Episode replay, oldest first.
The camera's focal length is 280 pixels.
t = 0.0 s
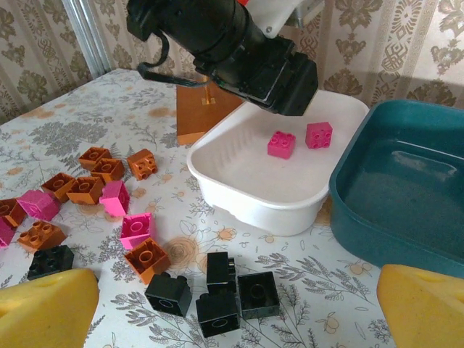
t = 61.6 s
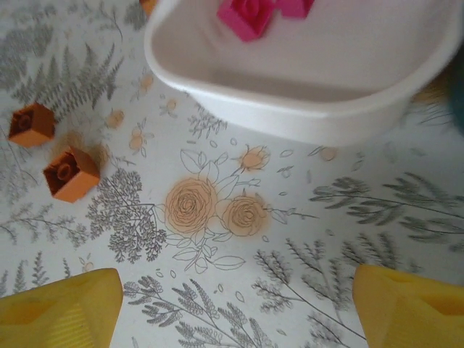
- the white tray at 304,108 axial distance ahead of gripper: 5.0 centimetres
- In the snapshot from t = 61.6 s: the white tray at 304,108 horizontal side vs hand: right
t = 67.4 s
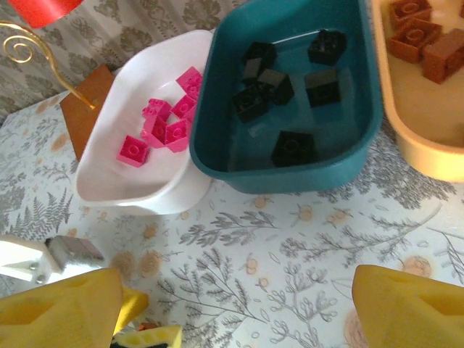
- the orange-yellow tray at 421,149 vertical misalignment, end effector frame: up 0.8 centimetres
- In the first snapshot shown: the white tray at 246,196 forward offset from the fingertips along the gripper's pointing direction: 16.5 centimetres
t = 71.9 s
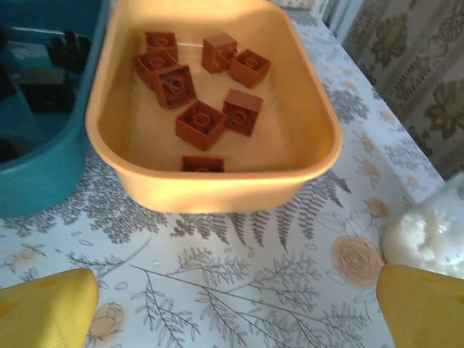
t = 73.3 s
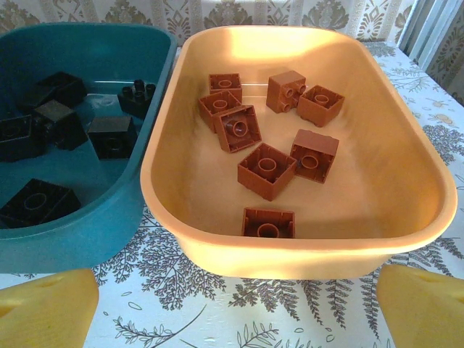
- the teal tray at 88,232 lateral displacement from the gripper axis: left 7.4 centimetres
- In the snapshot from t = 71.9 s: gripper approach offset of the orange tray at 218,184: 7.1 centimetres
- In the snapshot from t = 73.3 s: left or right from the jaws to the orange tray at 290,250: right
